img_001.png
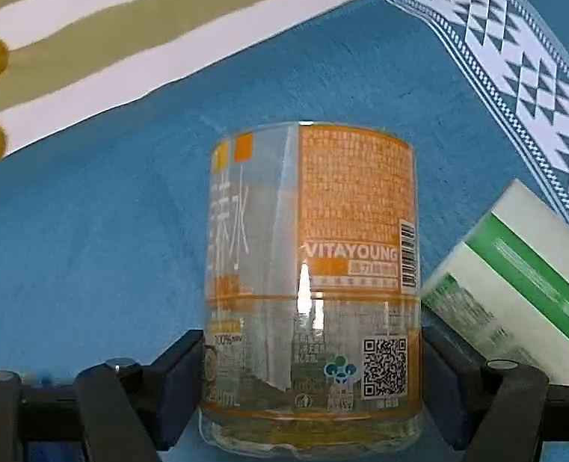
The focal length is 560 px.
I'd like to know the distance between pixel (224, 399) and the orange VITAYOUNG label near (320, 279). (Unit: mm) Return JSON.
{"answer_mm": 36}
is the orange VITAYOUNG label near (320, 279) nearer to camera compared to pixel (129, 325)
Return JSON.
{"answer": true}
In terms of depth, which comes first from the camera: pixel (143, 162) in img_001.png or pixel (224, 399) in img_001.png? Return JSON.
{"answer": "pixel (224, 399) in img_001.png"}
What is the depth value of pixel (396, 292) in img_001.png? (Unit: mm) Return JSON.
{"answer_mm": 128}
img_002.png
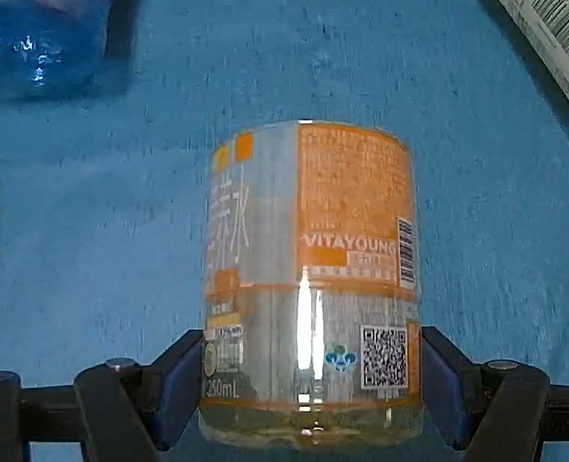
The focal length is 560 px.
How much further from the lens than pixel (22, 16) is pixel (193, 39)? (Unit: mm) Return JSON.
{"answer_mm": 52}
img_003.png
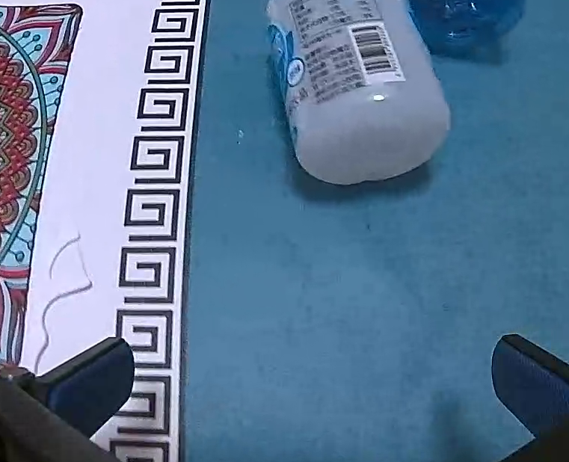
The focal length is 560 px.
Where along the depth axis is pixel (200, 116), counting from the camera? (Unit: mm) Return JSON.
{"answer_mm": 237}
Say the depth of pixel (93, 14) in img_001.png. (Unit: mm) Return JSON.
{"answer_mm": 509}
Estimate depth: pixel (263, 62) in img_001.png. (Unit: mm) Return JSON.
{"answer_mm": 283}
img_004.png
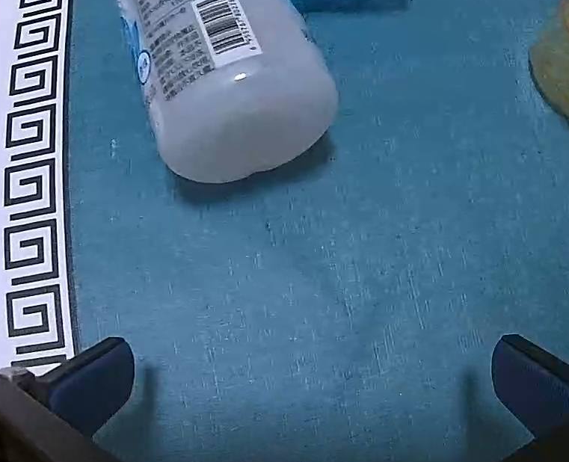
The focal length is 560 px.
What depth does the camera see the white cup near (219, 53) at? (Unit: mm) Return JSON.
{"answer_mm": 150}
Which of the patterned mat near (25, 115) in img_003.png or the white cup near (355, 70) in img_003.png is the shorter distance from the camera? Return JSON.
{"answer": "white cup"}
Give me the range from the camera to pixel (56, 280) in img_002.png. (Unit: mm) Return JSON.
{"answer_mm": 187}
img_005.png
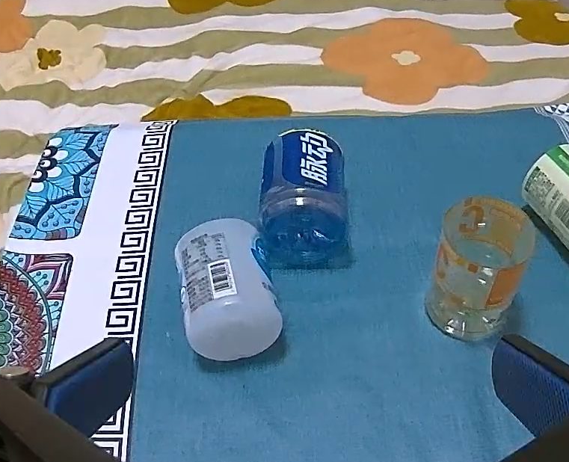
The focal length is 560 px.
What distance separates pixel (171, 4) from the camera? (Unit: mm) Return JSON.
{"answer_mm": 1089}
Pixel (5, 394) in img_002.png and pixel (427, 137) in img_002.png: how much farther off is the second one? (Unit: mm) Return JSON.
{"answer_mm": 117}
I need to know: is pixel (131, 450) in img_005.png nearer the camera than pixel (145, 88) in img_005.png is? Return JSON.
{"answer": true}
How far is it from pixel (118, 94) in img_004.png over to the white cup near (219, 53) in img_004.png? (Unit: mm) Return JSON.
{"answer_mm": 77}
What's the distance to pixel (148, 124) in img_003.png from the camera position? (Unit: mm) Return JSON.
{"answer_mm": 233}
